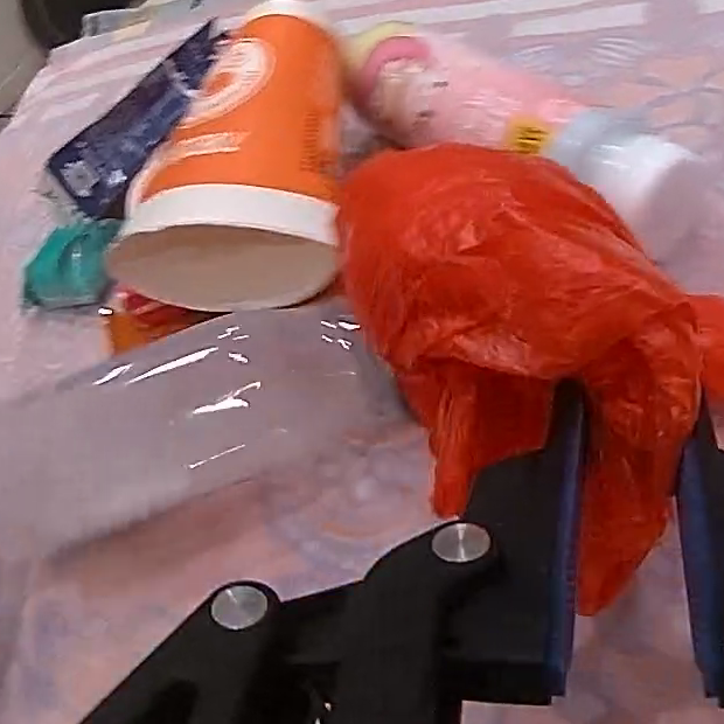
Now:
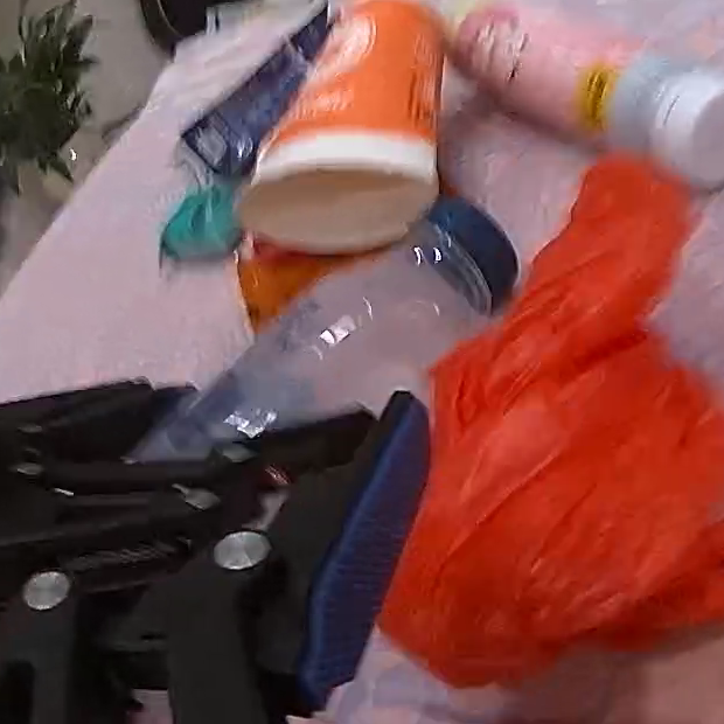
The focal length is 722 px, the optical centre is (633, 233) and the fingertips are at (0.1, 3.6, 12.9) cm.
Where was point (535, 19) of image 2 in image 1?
[457, 59]
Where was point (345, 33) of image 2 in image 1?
[234, 57]
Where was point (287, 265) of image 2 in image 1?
[165, 324]
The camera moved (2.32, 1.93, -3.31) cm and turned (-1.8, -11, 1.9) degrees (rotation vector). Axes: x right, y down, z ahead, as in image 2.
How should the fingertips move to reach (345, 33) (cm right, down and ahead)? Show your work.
In image 1: (234, 57)
Lens distortion: too large to triangulate
Estimated depth ~ 29.1 cm
Right of the camera ~ -12.7 cm
Down from the camera ~ -8.8 cm
From the fingertips = (right, down, depth) - fingertips = (-12.7, -8.8, 29.1) - (0.1, 3.6, 12.9) = (-12.8, -12.4, 16.2) cm
If I closed now, would that point be between the fingertips? no
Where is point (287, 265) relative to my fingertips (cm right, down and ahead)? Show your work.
In image 1: (165, 324)
Lens distortion: too large to triangulate
Estimated depth ~ 29.6 cm
Right of the camera ~ -15.4 cm
Down from the camera ~ 1.5 cm
From the fingertips = (right, down, depth) - fingertips = (-15.4, 1.5, 29.6) - (0.1, 3.6, 12.9) = (-15.5, -2.1, 16.7) cm
If I closed now, would that point be between the fingertips? no
